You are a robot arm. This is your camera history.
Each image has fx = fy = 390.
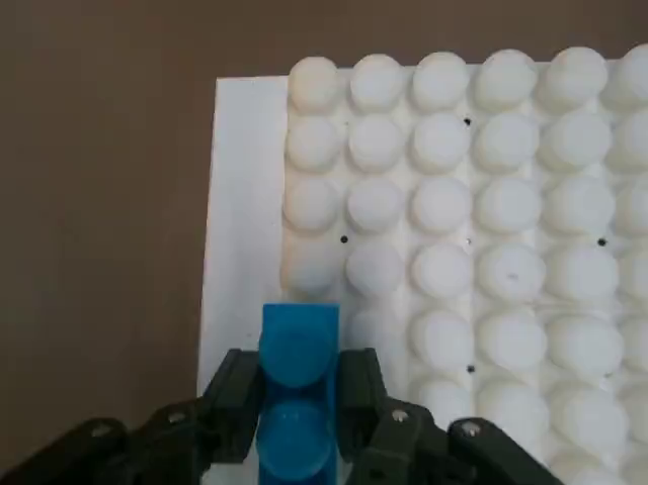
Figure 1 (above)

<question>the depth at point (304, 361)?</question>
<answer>Approx. 12.9 centimetres.</answer>
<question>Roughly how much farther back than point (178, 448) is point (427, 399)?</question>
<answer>Approx. 8.2 centimetres.</answer>
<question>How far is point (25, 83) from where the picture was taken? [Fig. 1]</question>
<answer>Approx. 24.8 centimetres.</answer>
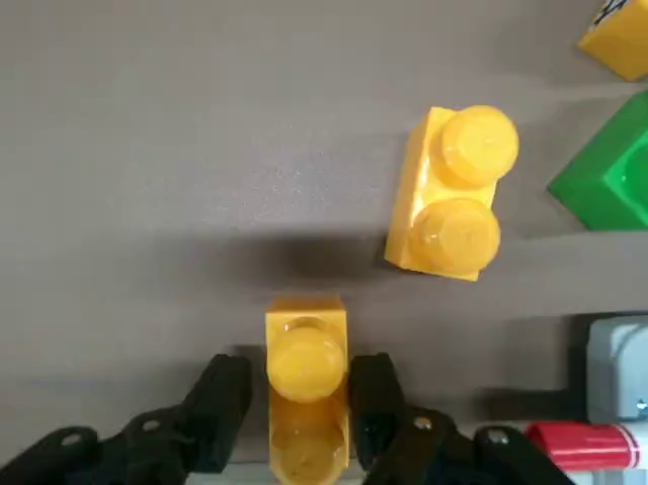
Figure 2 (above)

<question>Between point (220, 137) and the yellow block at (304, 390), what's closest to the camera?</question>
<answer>The yellow block at (304, 390).</answer>
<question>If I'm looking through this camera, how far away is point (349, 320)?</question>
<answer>Approx. 18.5 centimetres.</answer>
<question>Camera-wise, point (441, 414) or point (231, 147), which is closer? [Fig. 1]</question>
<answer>Point (441, 414).</answer>
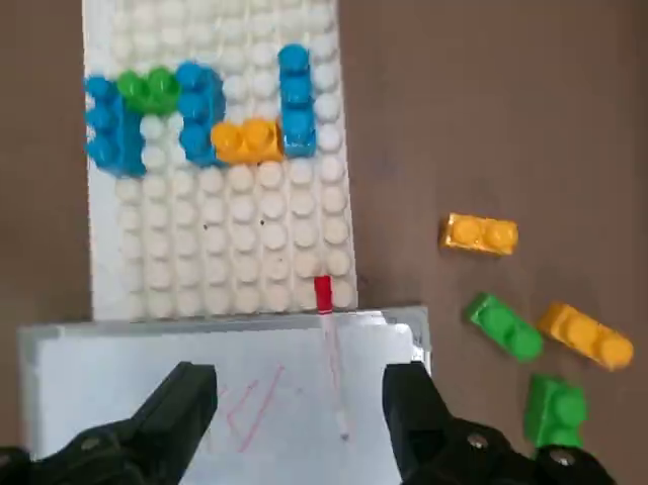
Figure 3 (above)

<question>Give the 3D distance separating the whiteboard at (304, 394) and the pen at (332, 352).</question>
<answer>Approx. 5.2 centimetres.</answer>
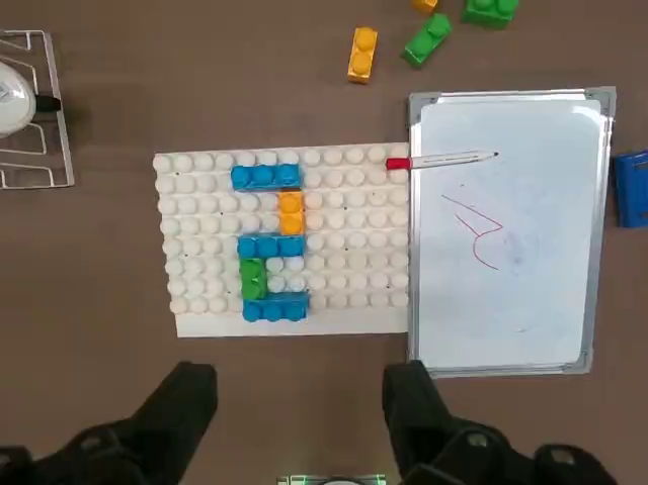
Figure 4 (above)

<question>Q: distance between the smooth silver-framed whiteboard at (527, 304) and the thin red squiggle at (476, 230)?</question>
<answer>Approx. 14.6 centimetres.</answer>
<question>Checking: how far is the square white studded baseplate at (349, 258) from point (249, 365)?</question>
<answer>Approx. 25.5 centimetres.</answer>
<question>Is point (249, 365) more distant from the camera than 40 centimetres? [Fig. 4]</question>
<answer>Yep.</answer>
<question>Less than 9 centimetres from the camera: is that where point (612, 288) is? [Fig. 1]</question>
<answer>Nope.</answer>
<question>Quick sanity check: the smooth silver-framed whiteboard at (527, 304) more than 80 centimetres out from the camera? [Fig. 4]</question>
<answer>Nope.</answer>
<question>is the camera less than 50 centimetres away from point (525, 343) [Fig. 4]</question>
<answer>Nope.</answer>
